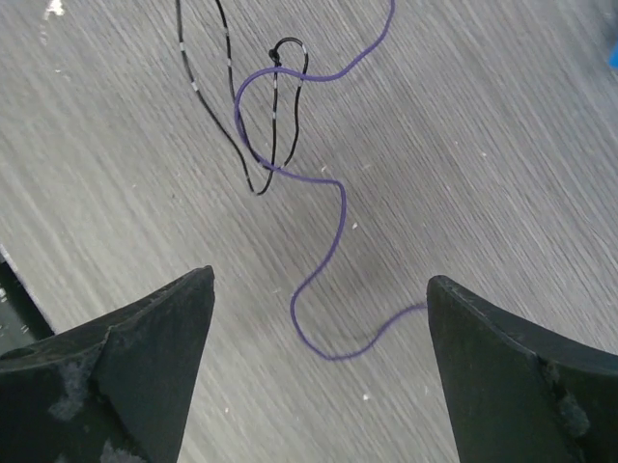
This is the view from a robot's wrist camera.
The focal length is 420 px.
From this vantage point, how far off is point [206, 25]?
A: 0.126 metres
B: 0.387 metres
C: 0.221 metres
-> C
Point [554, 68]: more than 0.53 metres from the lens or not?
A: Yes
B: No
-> B
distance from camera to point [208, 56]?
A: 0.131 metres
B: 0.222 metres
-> B
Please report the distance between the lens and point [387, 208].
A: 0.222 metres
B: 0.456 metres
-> A
